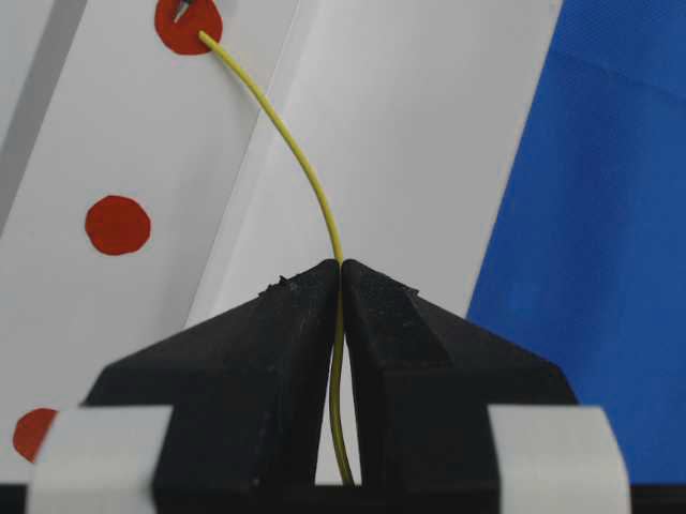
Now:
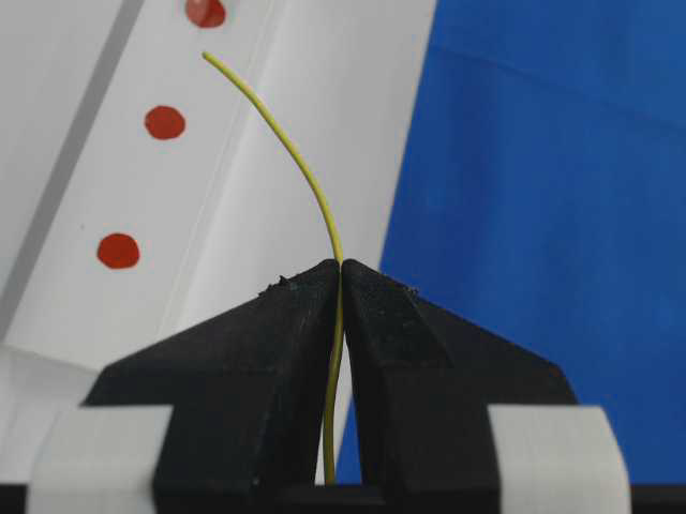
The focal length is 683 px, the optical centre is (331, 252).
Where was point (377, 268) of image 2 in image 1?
hidden
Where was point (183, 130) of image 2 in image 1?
[148, 237]
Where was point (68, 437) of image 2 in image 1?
on the gripper
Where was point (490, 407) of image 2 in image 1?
on the gripper
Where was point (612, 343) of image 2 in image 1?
out of view
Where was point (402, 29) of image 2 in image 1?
[516, 23]
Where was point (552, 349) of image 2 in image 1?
out of view
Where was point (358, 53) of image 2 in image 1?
[441, 67]
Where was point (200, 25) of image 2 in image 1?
[180, 51]
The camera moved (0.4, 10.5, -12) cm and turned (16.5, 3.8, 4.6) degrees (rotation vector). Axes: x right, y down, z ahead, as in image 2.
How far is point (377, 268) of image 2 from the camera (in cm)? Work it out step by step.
In image 1: hidden, so can't triangulate
Depth by eye ≈ 32.3 cm
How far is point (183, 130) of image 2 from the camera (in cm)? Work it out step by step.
In image 1: (148, 237)
Lens distortion: small
Corrected for the turn = (148, 237) rotated by (-16.5, -3.8, -4.6) degrees = (97, 458)
Parallax in y = 458 - 130 = 328 px
Pixels from centre = 458 - 252 = 206 px
Depth = (focal length · move down - pixels from centre · move ahead) / parallax = (683 · 10.5 - 206 · (-12)) / 328 = (7171.5 - (-2472)) / 328 = 9643.5 / 328 = 29.4 cm
